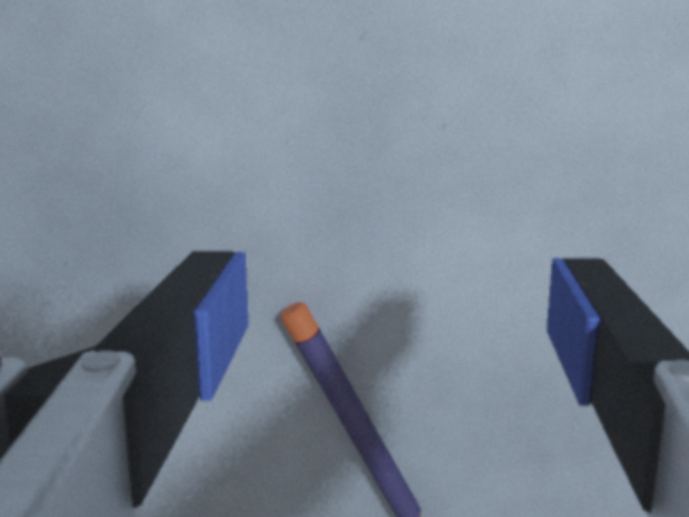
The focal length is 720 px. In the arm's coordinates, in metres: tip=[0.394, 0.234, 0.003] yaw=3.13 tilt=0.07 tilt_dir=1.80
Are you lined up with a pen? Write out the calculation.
Pen: at (353, 416)
Spot straight below the gripper: (397, 181)
Gap right in the image ~ -0.012 m
Gap up in the image ~ -0.078 m
Image right, in the arm's axes = (cos(yaw), sin(yaw)) = (cos(3.13), sin(3.13)) = (-1.000, 0.012)
Image up, in the arm's axes = (-sin(yaw), cos(yaw)) = (-0.012, -1.000)
Move = gap right * image right + gap up * image up = -0.012 * (-1.000, 0.012) + (-0.078) * (-0.012, -1.000) = (0.013, 0.078) m
New position = tip + move = (0.394, 0.234) + (0.013, 0.078) = (0.407, 0.312) m
Distance to move = sqrt(0.013**2 + 0.078**2) = 0.079 m
Lined up (within 0.02 m)? 0.079 >= 0.02, so no
